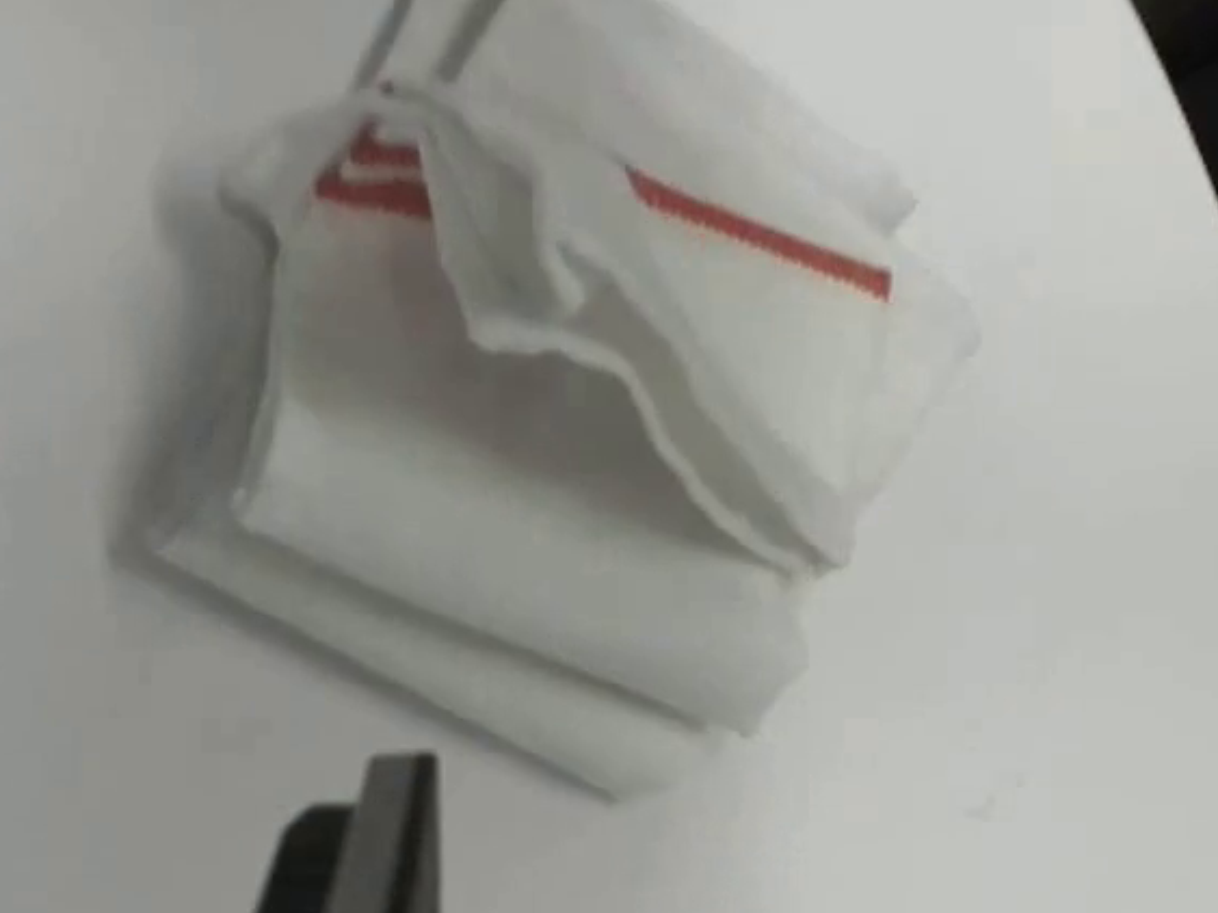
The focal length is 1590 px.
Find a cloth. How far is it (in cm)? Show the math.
Location: (522, 483)
Edges: (355, 665), (698, 27)
Apparent span = sqrt((698 - 355)**2 + (665 - 27)**2) = 724 px
Real span ~ 17.3 cm
Distance from the camera = focal length * real span / apparent span = 1590 * 17.3 / 724 = 38.0 cm
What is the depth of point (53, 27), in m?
0.330
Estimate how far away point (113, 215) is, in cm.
34.1
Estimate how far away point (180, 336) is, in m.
0.349
